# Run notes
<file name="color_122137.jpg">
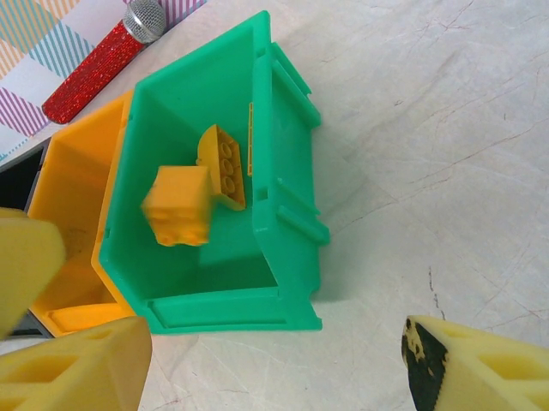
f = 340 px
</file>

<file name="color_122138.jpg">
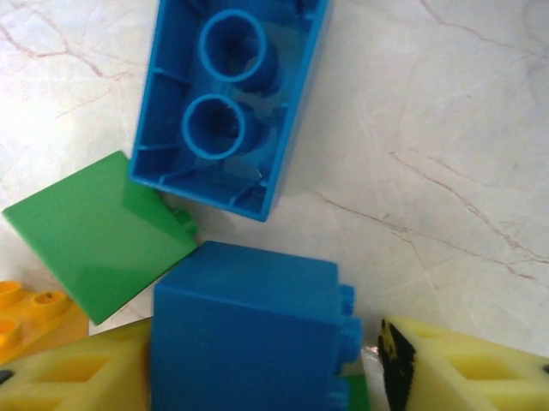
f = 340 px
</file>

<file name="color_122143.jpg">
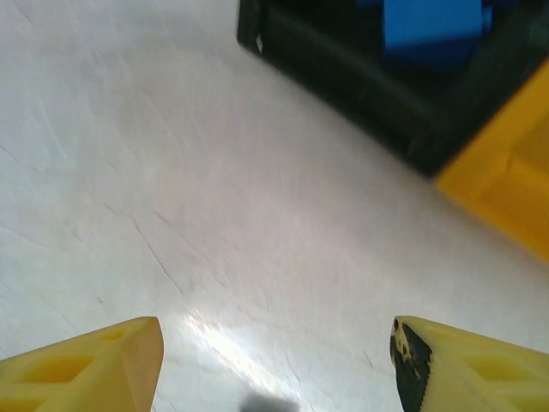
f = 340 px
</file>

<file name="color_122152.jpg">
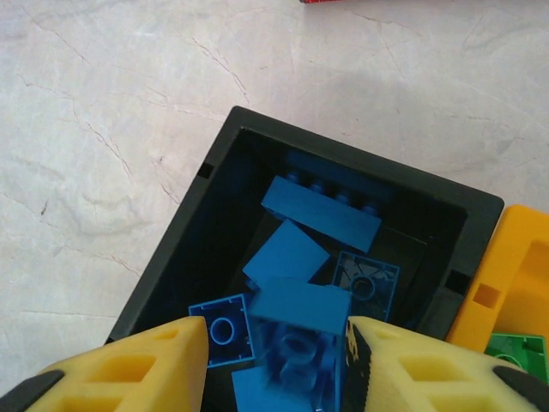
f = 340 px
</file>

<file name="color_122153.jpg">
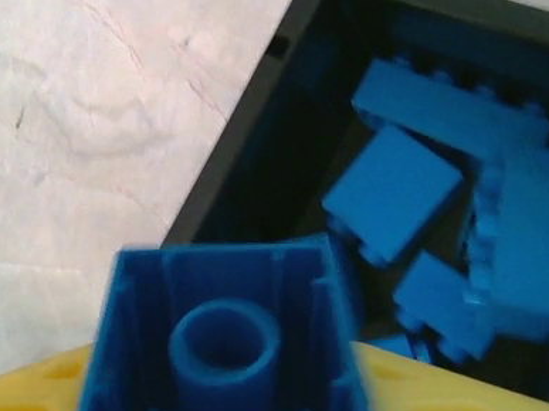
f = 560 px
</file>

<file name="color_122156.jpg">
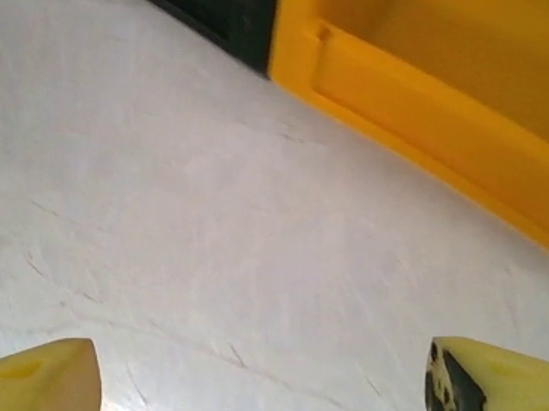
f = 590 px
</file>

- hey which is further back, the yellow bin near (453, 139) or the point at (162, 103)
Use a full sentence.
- Comparing how far the yellow bin near (453, 139) and the point at (162, 103) are from the camera, the farther is the point at (162, 103).
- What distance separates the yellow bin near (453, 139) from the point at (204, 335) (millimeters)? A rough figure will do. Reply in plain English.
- Straight-line distance, the yellow bin near (453, 139) to the point at (204, 335): 112 millimetres.
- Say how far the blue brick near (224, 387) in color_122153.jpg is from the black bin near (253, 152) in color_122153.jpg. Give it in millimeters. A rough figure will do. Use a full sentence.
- distance from the blue brick near (224, 387) in color_122153.jpg to the black bin near (253, 152) in color_122153.jpg is roughly 113 millimetres
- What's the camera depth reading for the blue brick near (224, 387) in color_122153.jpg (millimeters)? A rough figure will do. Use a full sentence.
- Relative to the camera, the blue brick near (224, 387) in color_122153.jpg sits at a depth of 72 millimetres.
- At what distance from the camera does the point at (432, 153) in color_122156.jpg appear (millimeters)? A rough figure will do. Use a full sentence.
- The point at (432, 153) in color_122156.jpg appears at a camera distance of 160 millimetres.
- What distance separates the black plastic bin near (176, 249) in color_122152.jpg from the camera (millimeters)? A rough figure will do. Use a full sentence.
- Along the camera's viewing axis, the black plastic bin near (176, 249) in color_122152.jpg is 151 millimetres out.
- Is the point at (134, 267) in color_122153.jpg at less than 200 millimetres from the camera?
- yes
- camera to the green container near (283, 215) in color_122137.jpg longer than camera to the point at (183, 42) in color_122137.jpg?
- no
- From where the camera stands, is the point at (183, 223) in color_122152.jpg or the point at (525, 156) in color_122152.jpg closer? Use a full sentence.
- Weighing the point at (183, 223) in color_122152.jpg against the point at (525, 156) in color_122152.jpg for camera distance, the nearer is the point at (183, 223) in color_122152.jpg.
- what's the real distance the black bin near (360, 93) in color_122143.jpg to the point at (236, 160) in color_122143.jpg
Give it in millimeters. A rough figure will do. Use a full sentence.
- The real-world distance between the black bin near (360, 93) in color_122143.jpg and the point at (236, 160) in color_122143.jpg is approximately 86 millimetres.
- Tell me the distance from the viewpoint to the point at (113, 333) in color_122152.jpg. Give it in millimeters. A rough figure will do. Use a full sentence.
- The z-distance from the camera to the point at (113, 333) in color_122152.jpg is 148 millimetres.
